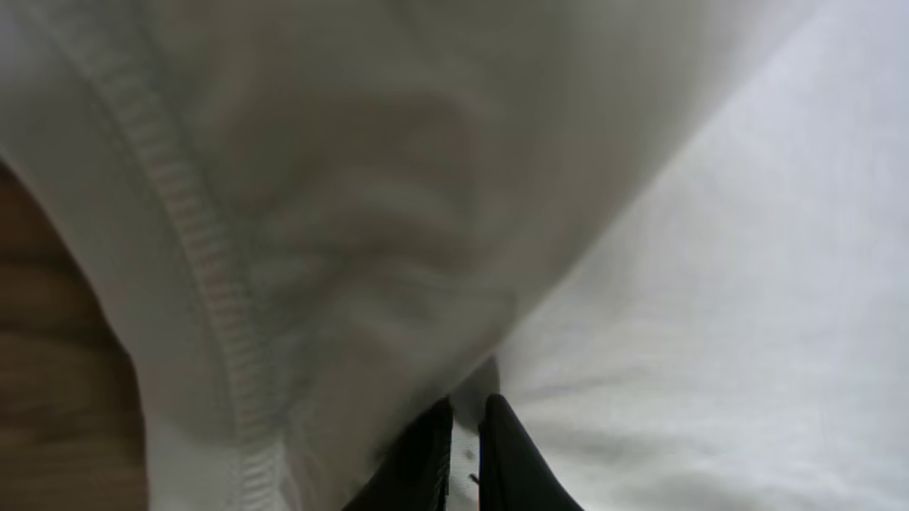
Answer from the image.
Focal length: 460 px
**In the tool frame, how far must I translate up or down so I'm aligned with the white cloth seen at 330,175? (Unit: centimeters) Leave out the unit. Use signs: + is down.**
-4.9

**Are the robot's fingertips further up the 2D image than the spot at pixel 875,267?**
no

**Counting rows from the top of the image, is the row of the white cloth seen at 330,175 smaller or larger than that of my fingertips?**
smaller

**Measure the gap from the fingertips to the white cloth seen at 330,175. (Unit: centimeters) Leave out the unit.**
5.4

